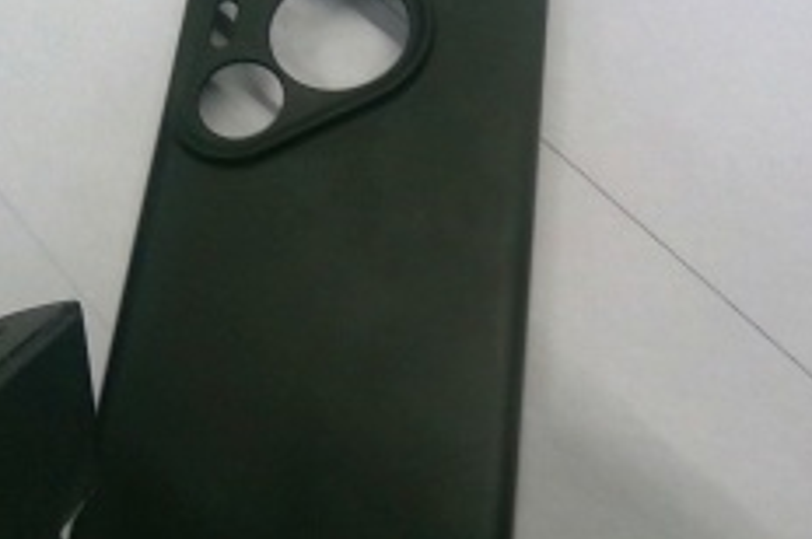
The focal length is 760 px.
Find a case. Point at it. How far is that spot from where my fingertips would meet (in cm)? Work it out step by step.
Where the fingertips would meet: at (457, 334), depth ≈ 11.2 cm
Case: at (341, 327), depth ≈ 14.3 cm
Ahead = object depth − fingertip depth = 14.3 − 11.2 = 3.1 cm
Right of the fingertips ≈ -1.9 cm
Down from the fingertips ≈ 0.1 cm
Total distance = √(ahead² + right² + down²) = √(3.1² + (-1.9)² + 0.1²) = 3.6 cm
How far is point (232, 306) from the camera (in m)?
0.146
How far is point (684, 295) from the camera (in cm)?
14.8
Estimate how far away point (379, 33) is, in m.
0.170
